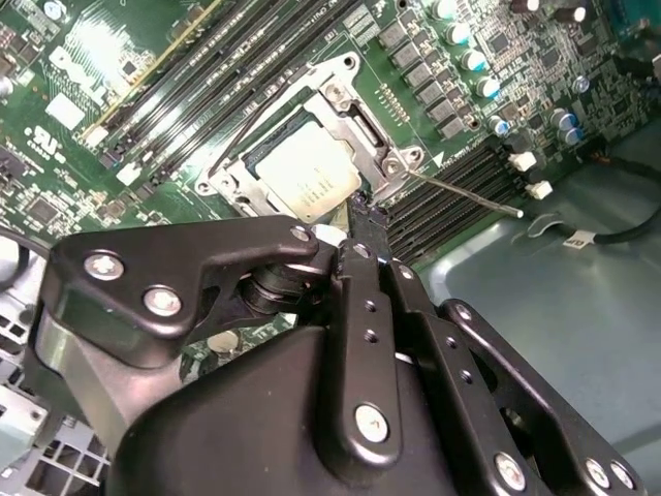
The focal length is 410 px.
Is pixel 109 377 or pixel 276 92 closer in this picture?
pixel 109 377

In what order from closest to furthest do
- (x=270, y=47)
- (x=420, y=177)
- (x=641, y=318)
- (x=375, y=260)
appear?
(x=375, y=260)
(x=641, y=318)
(x=270, y=47)
(x=420, y=177)

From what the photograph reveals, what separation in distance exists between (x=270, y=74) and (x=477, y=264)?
0.15 meters

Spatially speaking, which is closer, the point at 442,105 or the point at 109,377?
the point at 109,377

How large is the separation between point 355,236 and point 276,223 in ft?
0.11

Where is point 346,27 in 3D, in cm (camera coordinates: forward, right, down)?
(17.7, 0.8, -9.5)

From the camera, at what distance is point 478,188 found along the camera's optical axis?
0.22 metres

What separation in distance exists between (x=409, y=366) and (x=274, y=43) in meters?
0.15

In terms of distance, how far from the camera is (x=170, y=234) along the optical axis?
86 mm

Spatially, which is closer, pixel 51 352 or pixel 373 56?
pixel 51 352

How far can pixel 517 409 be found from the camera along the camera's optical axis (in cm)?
9.9

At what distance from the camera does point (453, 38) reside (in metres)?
0.17

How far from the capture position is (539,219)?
0.21 metres

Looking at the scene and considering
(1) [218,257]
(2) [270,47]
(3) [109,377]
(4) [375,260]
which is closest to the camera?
(3) [109,377]

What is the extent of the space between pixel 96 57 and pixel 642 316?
247 millimetres

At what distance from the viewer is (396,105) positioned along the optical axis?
0.20 m

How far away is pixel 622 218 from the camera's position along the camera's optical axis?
0.599 feet

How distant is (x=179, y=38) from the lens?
174 mm

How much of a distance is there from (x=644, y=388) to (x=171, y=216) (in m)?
0.22

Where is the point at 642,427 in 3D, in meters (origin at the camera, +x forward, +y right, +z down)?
(0.130, 0.101, 0.058)

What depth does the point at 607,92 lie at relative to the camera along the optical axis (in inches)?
7.79

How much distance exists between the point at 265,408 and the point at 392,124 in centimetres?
16.5

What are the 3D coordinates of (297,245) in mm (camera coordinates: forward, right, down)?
(108, -8, 0)
